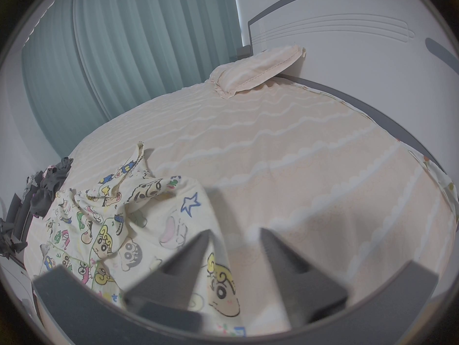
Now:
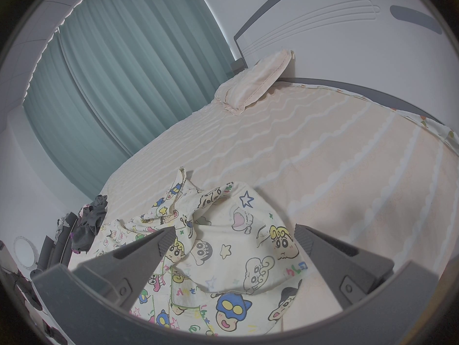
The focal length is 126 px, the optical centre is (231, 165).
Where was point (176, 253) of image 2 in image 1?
[103, 248]
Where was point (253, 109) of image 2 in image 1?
[244, 97]
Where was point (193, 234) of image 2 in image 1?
[123, 230]
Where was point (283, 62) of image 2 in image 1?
[291, 57]
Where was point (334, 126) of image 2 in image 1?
[331, 136]
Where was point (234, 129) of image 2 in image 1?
[215, 111]
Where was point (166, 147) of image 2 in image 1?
[142, 118]
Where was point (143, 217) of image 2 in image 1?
[87, 193]
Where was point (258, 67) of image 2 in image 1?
[263, 55]
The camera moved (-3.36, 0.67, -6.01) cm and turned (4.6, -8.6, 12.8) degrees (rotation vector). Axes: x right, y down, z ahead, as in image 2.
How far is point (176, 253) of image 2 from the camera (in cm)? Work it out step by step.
Match in image 1: (103, 248)
Lens distortion: too large to triangulate
Depth by eye ≈ 17.7 cm
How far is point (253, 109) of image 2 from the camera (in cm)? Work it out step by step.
Match in image 1: (244, 97)
Lens distortion: too large to triangulate
Depth by eye ≈ 48.7 cm
